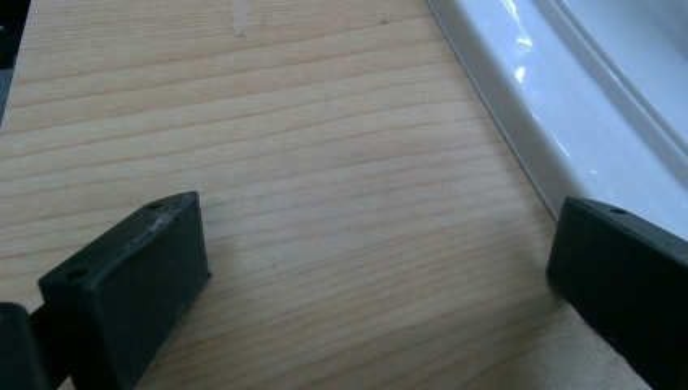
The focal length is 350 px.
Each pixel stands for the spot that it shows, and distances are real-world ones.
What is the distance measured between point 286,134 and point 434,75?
58 mm

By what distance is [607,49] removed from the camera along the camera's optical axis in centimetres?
13.0

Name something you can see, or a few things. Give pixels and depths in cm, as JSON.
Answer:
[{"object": "white lid", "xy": [570, 98], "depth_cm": 11.8}]

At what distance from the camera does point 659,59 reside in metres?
0.128

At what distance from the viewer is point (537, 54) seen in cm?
12.5

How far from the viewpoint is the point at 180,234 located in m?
0.075

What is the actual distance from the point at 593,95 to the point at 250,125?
0.385ft

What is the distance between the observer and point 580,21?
136 mm

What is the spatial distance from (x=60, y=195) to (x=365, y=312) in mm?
98

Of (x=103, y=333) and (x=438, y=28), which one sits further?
(x=438, y=28)

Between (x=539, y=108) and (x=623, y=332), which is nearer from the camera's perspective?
(x=623, y=332)

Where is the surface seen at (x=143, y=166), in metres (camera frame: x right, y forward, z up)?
(-0.063, 0.111, 0.009)

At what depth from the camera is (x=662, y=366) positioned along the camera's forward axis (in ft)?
0.206

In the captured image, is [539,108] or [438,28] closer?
[539,108]

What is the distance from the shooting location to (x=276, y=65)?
5.05 inches

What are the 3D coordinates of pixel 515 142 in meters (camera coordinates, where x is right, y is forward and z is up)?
(0.056, 0.115, 0.017)

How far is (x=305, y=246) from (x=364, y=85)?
0.061m

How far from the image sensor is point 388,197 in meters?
0.107
